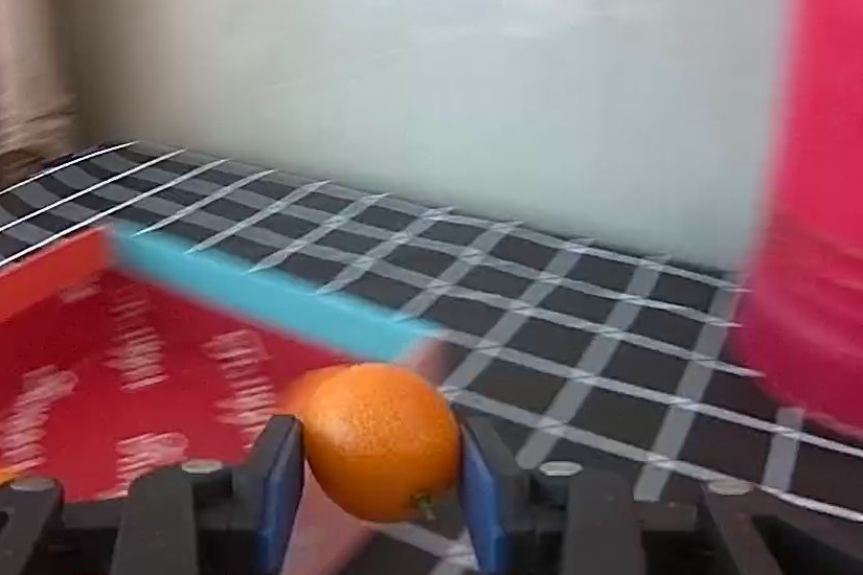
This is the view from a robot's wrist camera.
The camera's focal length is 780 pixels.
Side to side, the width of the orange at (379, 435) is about 2.4 centimeters.
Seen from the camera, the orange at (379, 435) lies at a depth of 11.8 centimeters.
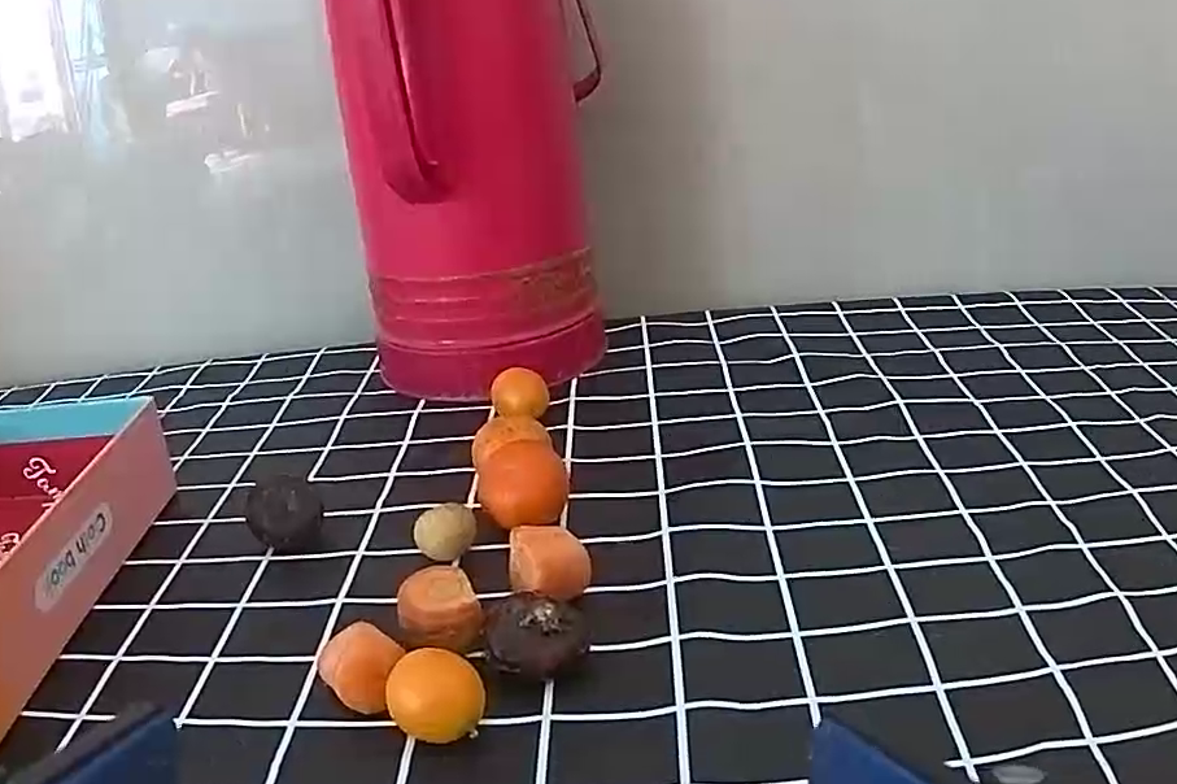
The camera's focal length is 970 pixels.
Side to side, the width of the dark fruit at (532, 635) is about 3.6 centimeters.
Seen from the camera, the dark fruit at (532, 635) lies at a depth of 33.4 centimeters.
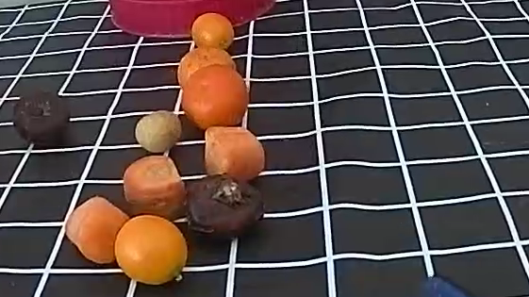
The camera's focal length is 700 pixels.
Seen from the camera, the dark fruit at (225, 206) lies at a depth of 33.3 centimeters.
